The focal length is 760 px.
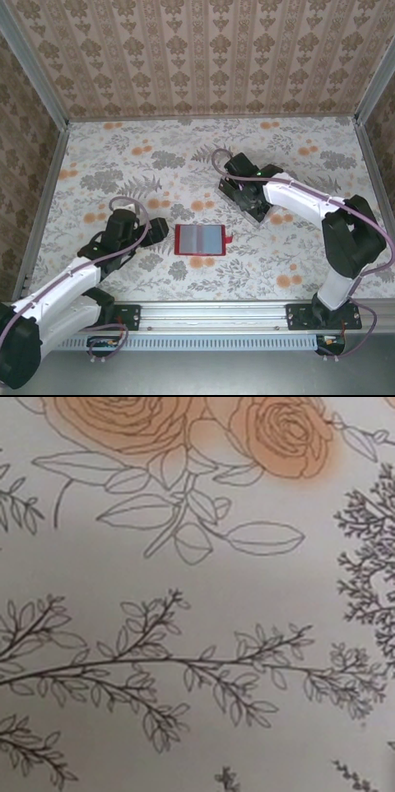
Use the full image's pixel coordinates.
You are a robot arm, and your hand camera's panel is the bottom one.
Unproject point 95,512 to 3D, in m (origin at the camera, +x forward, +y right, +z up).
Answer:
(0.168, -0.021, 0.017)

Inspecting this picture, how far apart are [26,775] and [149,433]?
82 millimetres

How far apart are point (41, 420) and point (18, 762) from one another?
0.073 m

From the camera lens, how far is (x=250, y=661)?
170 millimetres

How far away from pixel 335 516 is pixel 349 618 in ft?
0.088

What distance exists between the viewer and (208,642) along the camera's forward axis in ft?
0.551

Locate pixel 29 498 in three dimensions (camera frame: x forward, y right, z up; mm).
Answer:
(163, -34, 19)

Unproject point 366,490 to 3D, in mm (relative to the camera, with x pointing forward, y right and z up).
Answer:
(198, 44, 27)

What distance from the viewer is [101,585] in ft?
0.535

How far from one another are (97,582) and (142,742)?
0.035m

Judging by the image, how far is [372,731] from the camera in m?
0.176

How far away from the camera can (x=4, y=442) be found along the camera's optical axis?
0.542 ft

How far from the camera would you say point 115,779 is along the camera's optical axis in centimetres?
15.1

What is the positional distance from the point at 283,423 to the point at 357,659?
0.062m

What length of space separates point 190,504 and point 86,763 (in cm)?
6.4

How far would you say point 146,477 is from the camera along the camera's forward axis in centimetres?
17.5

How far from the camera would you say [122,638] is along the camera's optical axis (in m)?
0.161

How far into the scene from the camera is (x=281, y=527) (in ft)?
0.605
